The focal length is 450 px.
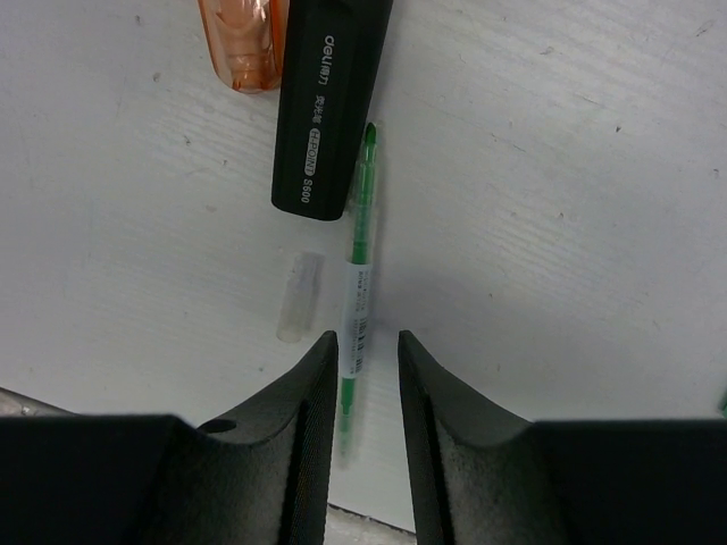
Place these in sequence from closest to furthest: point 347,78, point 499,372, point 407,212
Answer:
point 347,78 → point 407,212 → point 499,372

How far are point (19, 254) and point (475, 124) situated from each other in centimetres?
17.7

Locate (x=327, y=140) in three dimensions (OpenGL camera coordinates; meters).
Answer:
(-0.013, 0.041, -0.131)

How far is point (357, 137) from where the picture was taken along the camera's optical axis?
13.4 centimetres

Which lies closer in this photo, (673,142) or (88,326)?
(673,142)

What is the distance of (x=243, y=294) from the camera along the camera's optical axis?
17.0 cm

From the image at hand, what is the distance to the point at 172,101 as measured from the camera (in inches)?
5.60

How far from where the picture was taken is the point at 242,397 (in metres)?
0.192

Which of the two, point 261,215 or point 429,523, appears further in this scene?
point 261,215

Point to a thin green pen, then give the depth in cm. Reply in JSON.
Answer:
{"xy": [359, 261], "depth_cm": 15.6}

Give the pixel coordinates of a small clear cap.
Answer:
[298, 295]

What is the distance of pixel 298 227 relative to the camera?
15.7 centimetres

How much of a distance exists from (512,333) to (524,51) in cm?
9.5

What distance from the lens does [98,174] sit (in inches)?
6.10

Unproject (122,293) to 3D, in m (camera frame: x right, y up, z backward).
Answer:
(-0.099, -0.006, -0.175)

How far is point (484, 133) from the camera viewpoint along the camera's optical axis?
0.138m

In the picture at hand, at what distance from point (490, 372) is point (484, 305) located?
0.030 meters

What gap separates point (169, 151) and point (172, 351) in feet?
0.271

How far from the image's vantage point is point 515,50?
0.127 m
